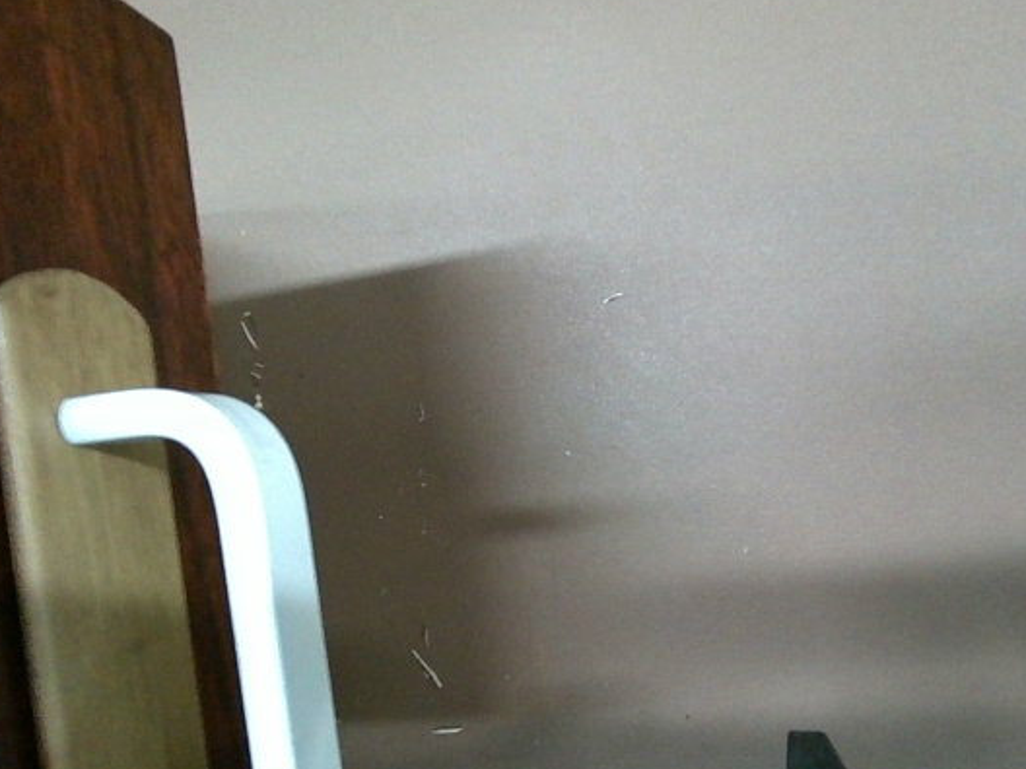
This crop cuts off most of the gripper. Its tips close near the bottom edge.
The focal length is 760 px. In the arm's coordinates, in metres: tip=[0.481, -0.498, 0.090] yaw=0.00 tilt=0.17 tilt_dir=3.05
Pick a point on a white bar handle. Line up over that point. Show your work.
White bar handle: pixel (280, 634)
Spot straight below the gripper: (633, 622)
Offset right in the picture ≈ -0.030 m
Offset up in the picture ≈ 0.041 m
Picture right, in the arm's axes = (cos(yaw), sin(yaw)) = (cos(0.00), sin(0.00)) = (1.000, 0.000)
Picture up, in the arm's axes = (-sin(yaw), cos(yaw)) = (0.000, 1.000)
Move = offset right * picture right + offset up * picture up = -0.030 * (1.000, 0.000) + 0.041 * (0.000, 1.000) = (-0.030, 0.041) m
New position = tip + move = (0.481, -0.498) + (-0.030, 0.041) = (0.451, -0.457) m
Length of the move = sqrt((-0.030)^2 + 0.041^2) = 0.051 m
Lined up before the move (within 0.02 m)? 0.051 >= 0.02, so no
